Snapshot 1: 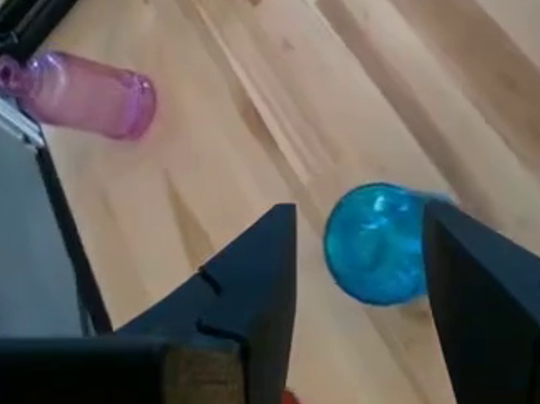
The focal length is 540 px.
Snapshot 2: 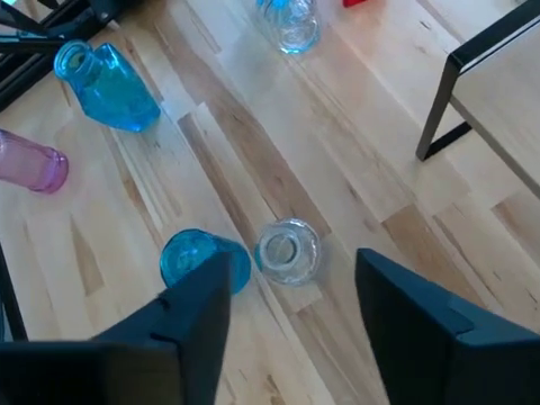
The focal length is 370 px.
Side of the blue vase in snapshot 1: right.
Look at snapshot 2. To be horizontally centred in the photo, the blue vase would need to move right.
